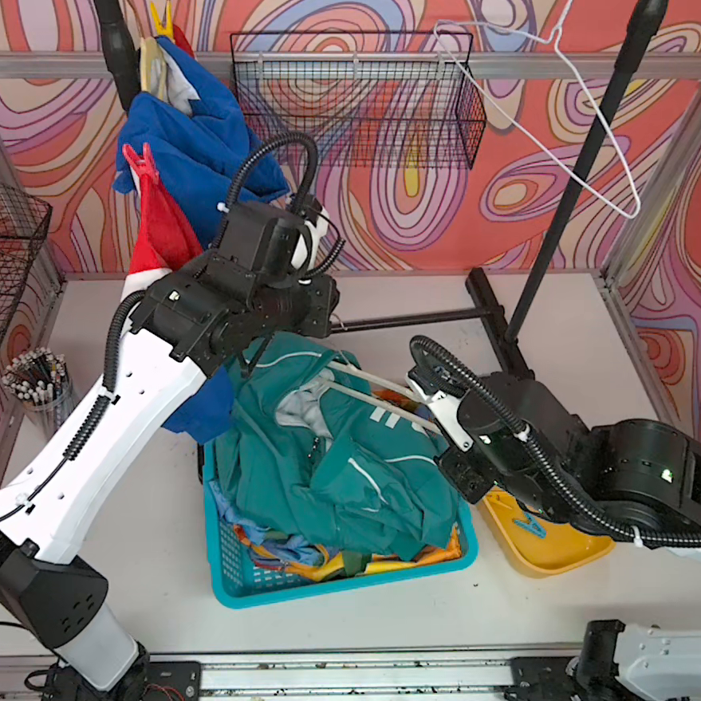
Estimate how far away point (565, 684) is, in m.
0.751
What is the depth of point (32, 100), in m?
0.960
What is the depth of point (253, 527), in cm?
80.8
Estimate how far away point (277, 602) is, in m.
0.736
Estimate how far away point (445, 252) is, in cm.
122.1
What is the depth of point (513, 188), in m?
1.110
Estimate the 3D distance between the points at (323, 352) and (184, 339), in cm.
37.3
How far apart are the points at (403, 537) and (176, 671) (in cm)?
34.7
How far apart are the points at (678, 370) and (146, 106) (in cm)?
100.2
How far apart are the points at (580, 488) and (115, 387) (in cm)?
35.9
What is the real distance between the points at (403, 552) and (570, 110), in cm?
76.2
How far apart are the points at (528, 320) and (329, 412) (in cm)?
42.4
